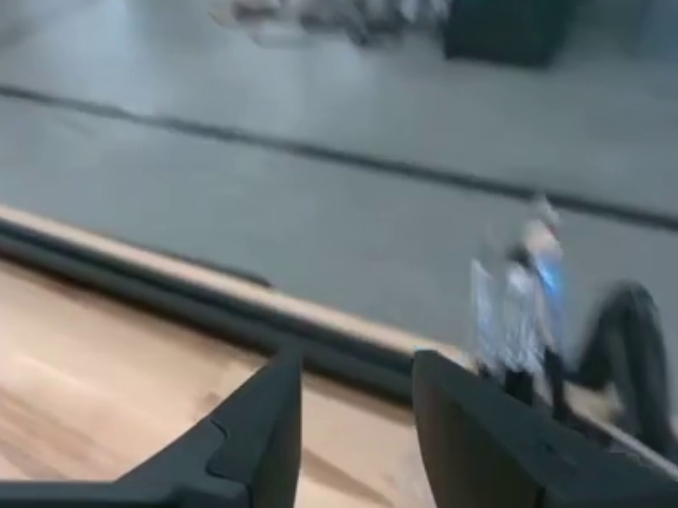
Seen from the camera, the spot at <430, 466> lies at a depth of 9.4 centimeters.
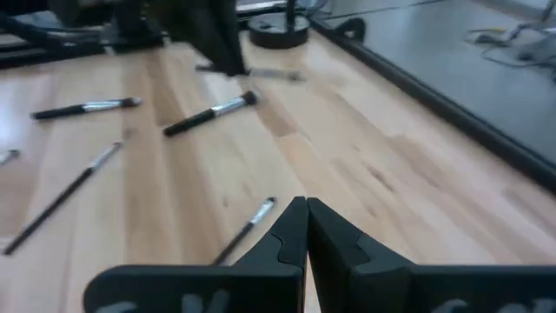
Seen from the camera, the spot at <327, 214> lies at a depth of 8.8 centimeters.
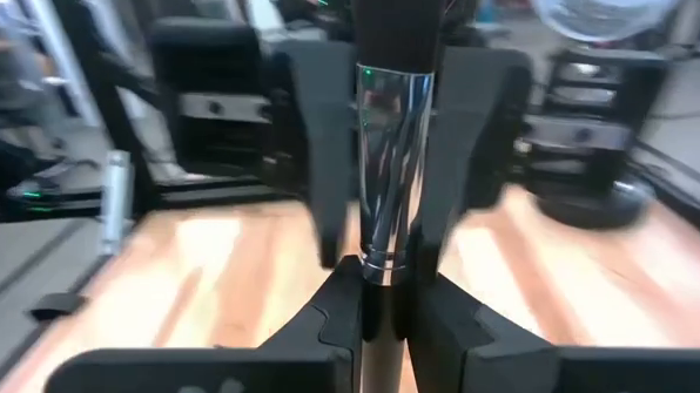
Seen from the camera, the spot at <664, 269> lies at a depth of 38.5 centimeters.
